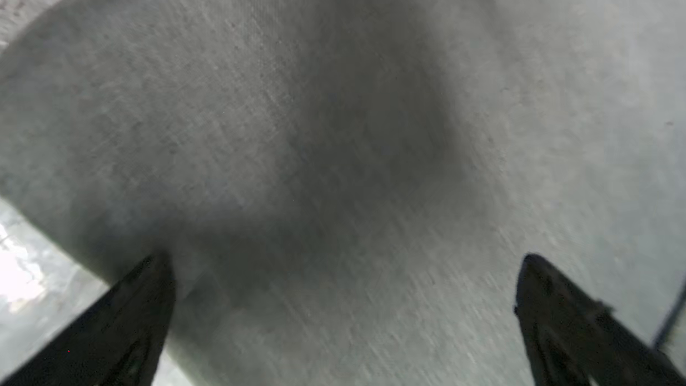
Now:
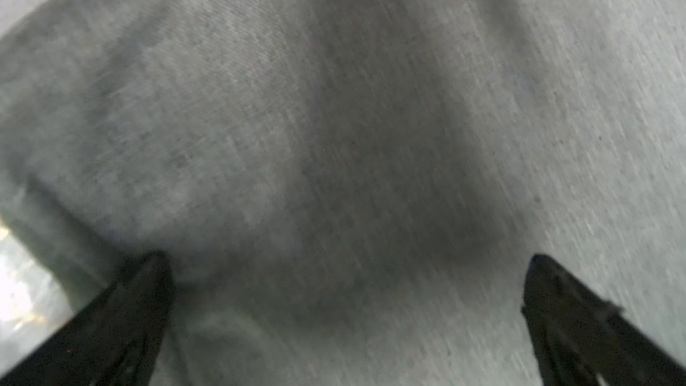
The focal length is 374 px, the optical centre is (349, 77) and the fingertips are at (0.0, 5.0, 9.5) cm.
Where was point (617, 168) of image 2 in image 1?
[559, 105]
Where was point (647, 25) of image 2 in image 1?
out of view
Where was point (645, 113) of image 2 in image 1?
[583, 55]
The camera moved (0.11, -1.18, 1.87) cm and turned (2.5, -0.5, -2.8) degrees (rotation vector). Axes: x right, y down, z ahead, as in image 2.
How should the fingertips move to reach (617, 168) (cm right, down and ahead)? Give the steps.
In image 1: (559, 105)
Lens distortion: small, but non-square pixels can throw off triangulation
Estimated depth: about 12.7 cm
Right of the camera: about 9.1 cm
Down from the camera: about 2.9 cm
From the fingertips = (right, down, depth) - fingertips = (9.1, 2.9, 12.7) - (0.0, 5.0, 9.5) = (9.1, -2.1, 3.2) cm
Between the fingers? no
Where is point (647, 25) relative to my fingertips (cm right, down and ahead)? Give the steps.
In image 1: out of view, so can't triangulate
Estimated depth: about 13.6 cm
Right of the camera: about 10.9 cm
Down from the camera: about -1.7 cm
From the fingertips = (right, down, depth) - fingertips = (10.9, -1.7, 13.6) - (0.0, 5.0, 9.5) = (10.9, -6.7, 4.1) cm
Between the fingers? no
